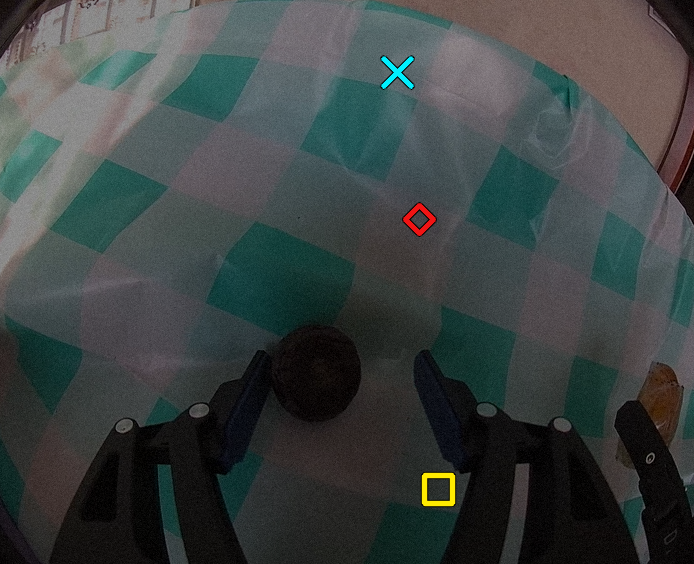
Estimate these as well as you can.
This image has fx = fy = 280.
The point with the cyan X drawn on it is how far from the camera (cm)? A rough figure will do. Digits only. 13
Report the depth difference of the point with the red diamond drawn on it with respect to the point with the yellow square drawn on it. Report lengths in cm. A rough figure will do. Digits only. 6
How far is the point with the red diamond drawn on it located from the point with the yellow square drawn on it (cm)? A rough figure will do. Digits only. 15
